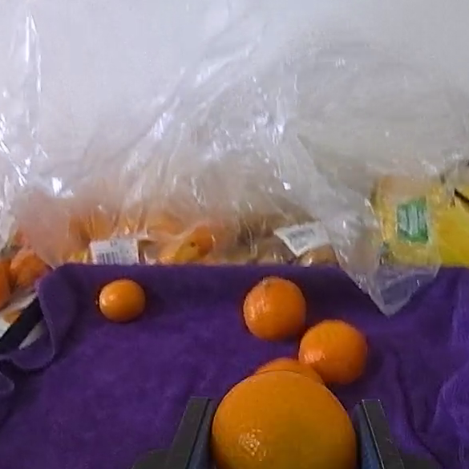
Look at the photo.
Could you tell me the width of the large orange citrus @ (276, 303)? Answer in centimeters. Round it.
Roughly 4 cm

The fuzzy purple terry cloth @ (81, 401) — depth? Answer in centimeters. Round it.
Roughly 30 cm

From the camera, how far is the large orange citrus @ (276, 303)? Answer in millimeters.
Roughly 321 mm

